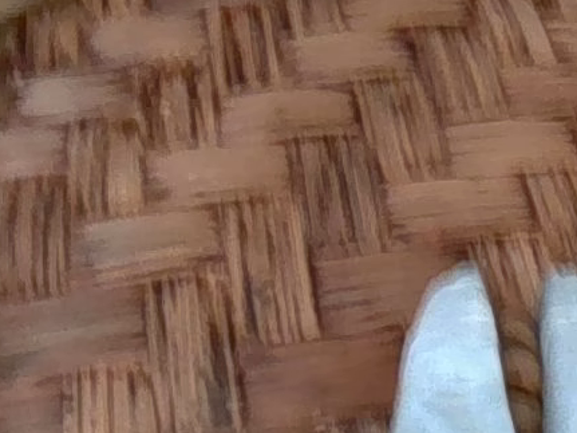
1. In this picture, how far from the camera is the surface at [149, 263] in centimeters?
Around 14.0 cm.
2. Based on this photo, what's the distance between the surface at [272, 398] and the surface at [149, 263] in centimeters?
Around 3.0 cm.
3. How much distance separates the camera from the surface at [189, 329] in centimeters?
Around 13.3 cm.
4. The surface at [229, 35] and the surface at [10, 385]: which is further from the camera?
The surface at [229, 35].
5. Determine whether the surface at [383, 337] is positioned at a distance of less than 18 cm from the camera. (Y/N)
Y.
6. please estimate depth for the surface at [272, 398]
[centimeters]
Around 12.6 cm.
